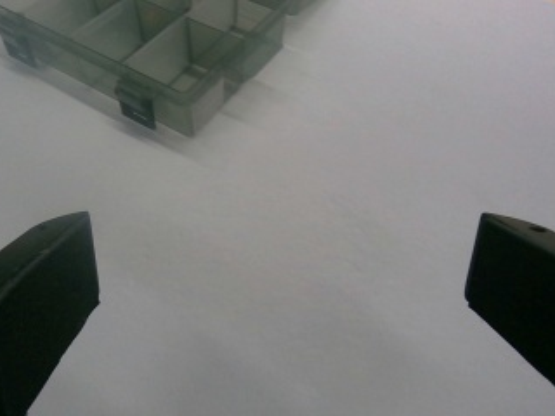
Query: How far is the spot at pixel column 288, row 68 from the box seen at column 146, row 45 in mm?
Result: 112
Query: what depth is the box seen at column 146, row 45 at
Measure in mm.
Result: 234
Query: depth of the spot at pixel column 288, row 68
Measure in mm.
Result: 298
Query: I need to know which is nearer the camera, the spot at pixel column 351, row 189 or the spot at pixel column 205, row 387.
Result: spot at pixel column 205, row 387
